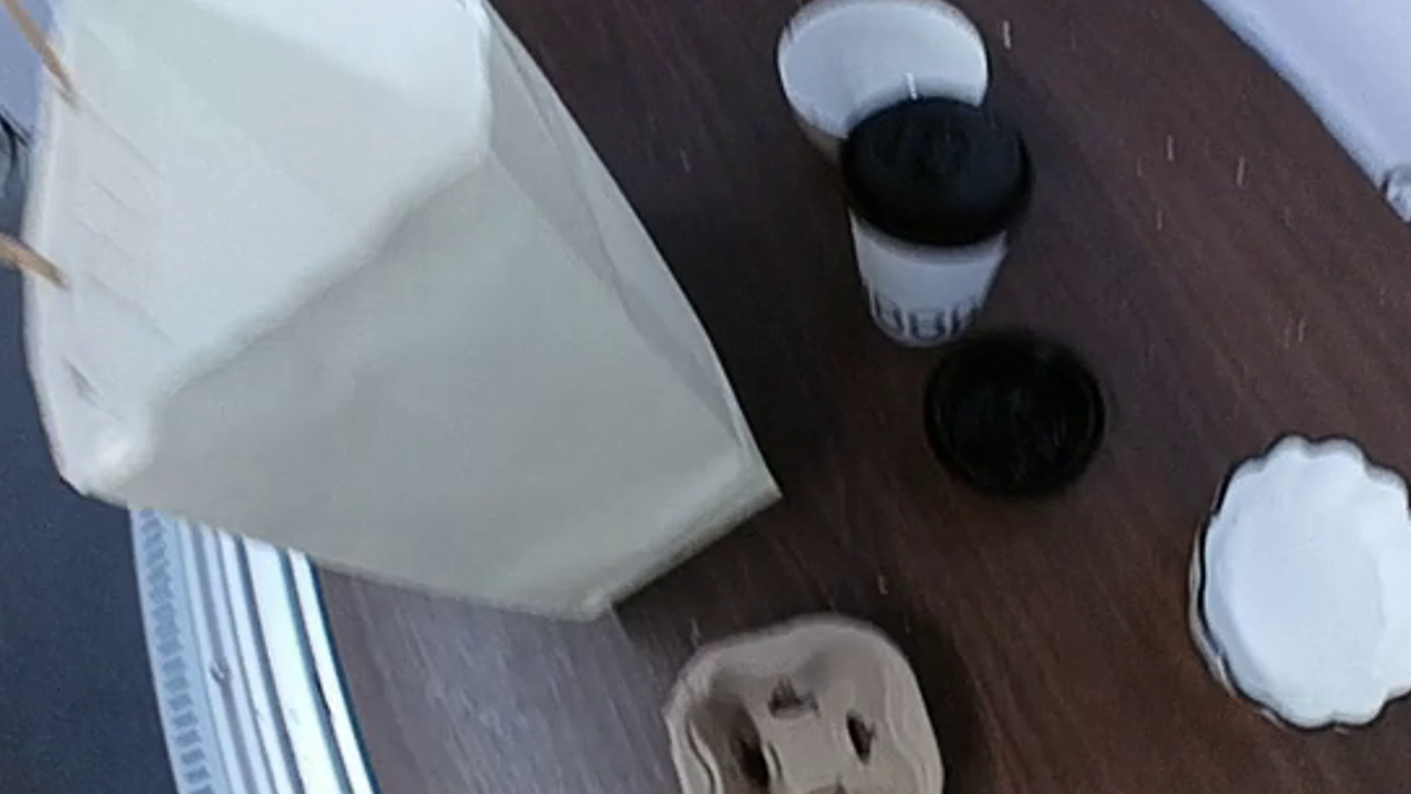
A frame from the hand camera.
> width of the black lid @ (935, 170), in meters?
0.080 meters
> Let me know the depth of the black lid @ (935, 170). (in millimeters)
363 millimeters
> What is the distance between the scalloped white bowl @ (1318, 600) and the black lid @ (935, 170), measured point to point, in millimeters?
282 millimeters
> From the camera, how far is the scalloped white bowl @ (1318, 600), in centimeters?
38.2 centimeters
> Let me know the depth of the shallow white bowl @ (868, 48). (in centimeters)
51.1 centimeters
